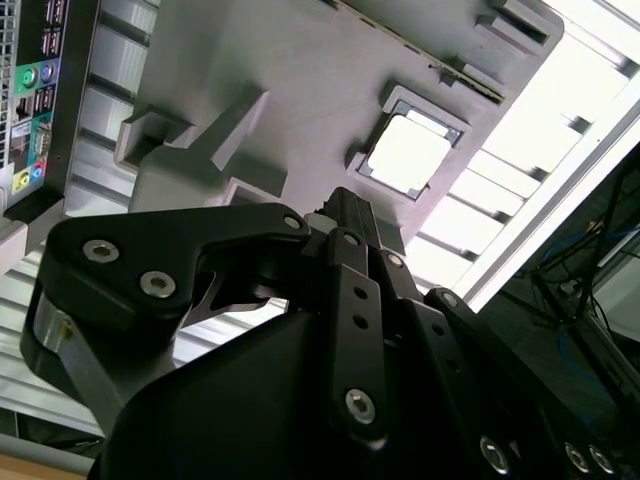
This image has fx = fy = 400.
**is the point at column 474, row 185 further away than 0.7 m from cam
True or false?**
false

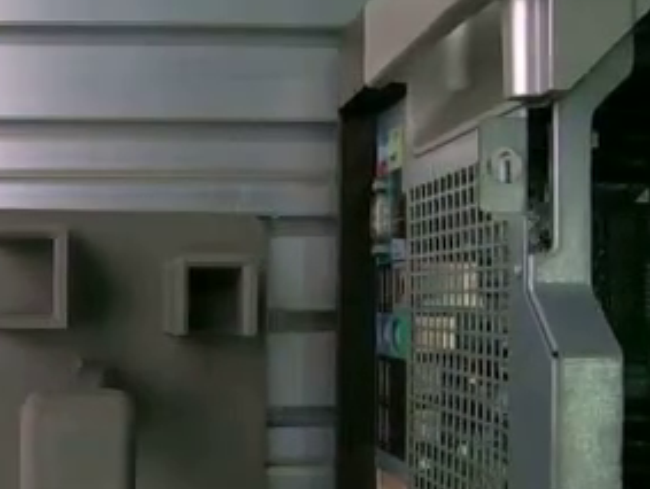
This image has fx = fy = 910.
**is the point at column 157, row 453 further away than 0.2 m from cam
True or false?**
true

